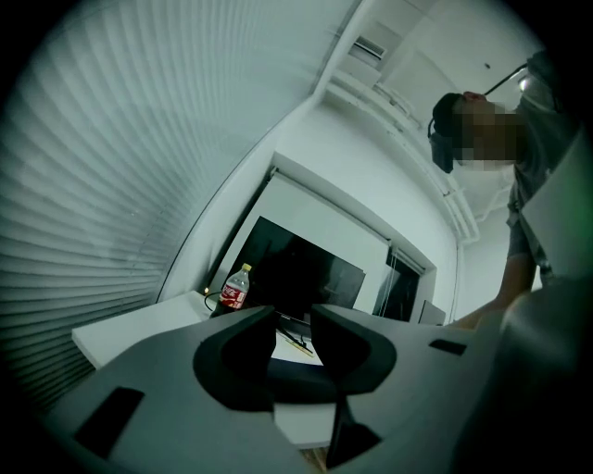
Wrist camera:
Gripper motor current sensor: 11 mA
Can you estimate how far the cola bottle near column 234, row 289 is from point column 421, row 244 (cm)? Tell me briefly.
=> approx 179.4 cm
Which is closest to the camera between point column 421, row 244 and point column 223, row 126? Tell me briefly.
=> That's point column 223, row 126.
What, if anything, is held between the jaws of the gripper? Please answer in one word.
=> Nothing
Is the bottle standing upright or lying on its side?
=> The bottle is standing upright.
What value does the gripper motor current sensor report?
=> It reports 11 mA.
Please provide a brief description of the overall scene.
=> The view shows a dim, pale-walled room seen through a wide-angle lens, with the gripper's jaws in the foreground. Beyond them, a bottle with a red label stands on a white surface near a dark screen. A person wearing a cap and headphones is at the right, and a pale ridged surface fills the left side.
depth from camera for the cola bottle near column 234, row 289
In cm, please. Tell me briefly.
=> Estimated at 41.2 cm.
